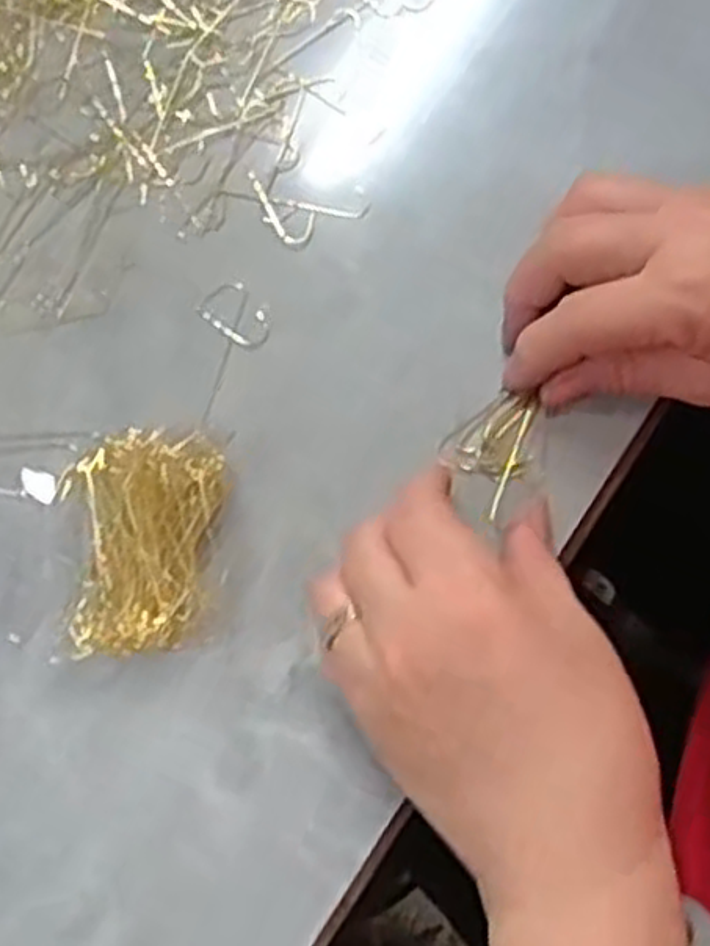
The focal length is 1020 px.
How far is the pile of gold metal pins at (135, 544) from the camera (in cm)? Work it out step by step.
Edge pixels: (140, 429), (140, 655)
Actual size: about 7.6 cm
Size in pixels = 655 - 429 = 226 px
Depth = focal length * actual size / size in pixels = 1020 * 7.6 / 226 = 34.3 cm
